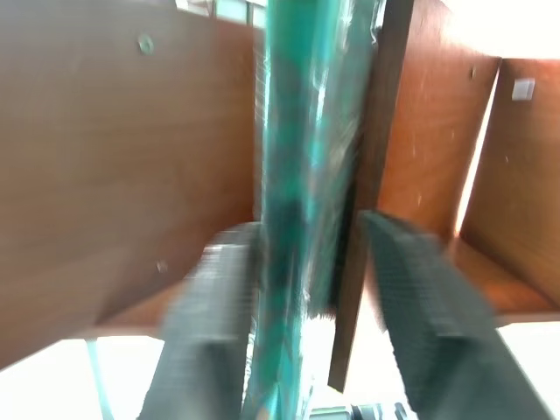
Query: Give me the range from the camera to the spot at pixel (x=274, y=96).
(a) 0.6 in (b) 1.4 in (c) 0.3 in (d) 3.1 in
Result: (d) 3.1 in
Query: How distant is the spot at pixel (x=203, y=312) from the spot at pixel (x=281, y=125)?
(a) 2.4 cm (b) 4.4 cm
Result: (b) 4.4 cm
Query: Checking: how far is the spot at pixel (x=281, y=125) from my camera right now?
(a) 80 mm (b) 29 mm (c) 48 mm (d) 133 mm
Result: (a) 80 mm
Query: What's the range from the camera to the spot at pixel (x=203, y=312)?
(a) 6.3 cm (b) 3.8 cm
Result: (a) 6.3 cm
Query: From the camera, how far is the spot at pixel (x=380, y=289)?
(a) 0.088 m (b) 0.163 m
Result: (a) 0.088 m
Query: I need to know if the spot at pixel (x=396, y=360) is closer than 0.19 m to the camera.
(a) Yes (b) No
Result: (a) Yes
